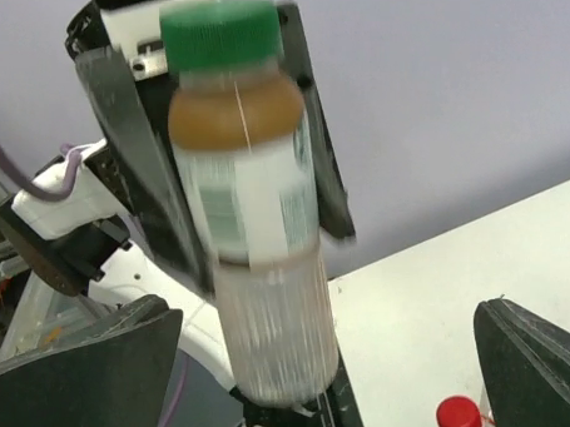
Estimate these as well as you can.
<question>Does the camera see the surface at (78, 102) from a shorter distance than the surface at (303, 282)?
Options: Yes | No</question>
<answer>No</answer>
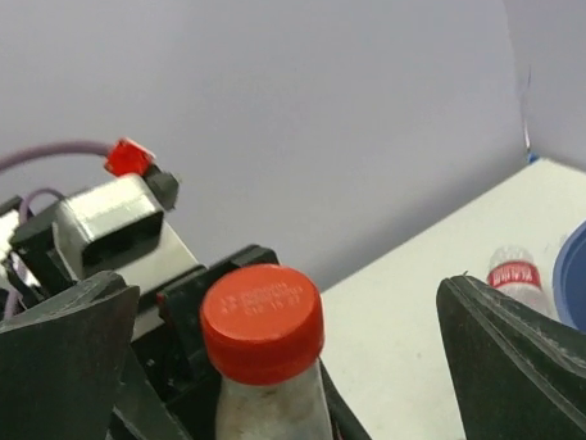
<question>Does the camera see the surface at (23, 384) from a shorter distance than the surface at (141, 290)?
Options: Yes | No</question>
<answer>Yes</answer>
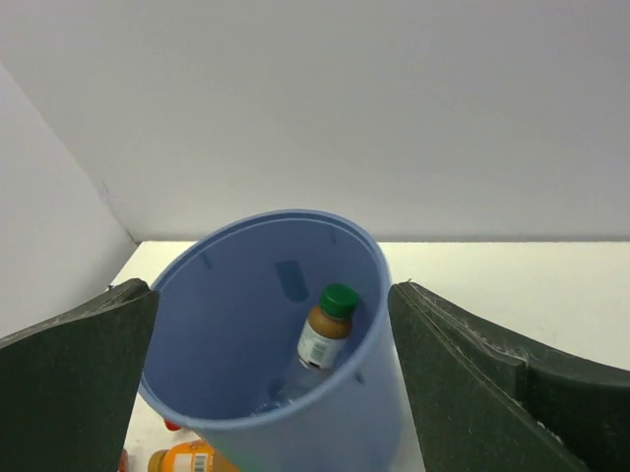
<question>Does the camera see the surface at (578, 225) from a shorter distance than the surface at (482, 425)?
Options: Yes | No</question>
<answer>No</answer>
